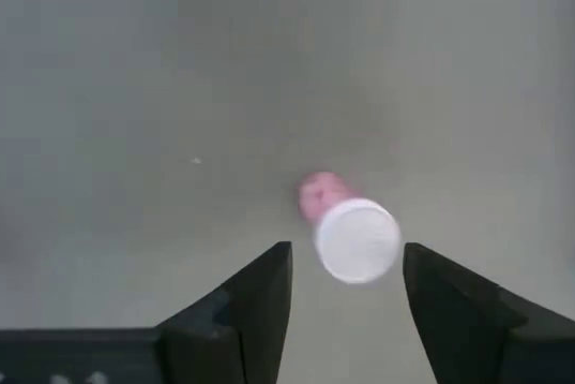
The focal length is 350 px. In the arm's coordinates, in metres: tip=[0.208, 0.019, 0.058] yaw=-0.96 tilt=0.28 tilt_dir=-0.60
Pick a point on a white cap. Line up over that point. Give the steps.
White cap: at (373, 240)
Going straight down, the gripper lands at: (349, 256)
Offset right in the picture ≈ 0.004 m
Offset up in the picture ≈ 0.009 m
Picture right, in the arm's axes = (cos(yaw), sin(yaw)) = (cos(-0.96), sin(-0.96)) = (0.574, -0.819)
Picture up, in the arm's axes = (-sin(yaw), cos(yaw)) = (0.819, 0.574)
Move = offset right × picture right + offset up × picture up = 0.004 × (0.574, -0.819) + 0.009 × (0.819, 0.574) = (0.010, 0.002) m
Target = tip + move = (0.208, 0.019) + (0.010, 0.002) = (0.218, 0.021) m
Length of the move = √(0.010² + 0.002²) = 0.010 m
Lined up before the move (within 0.02 m)? 0.010 < 0.02, so yes
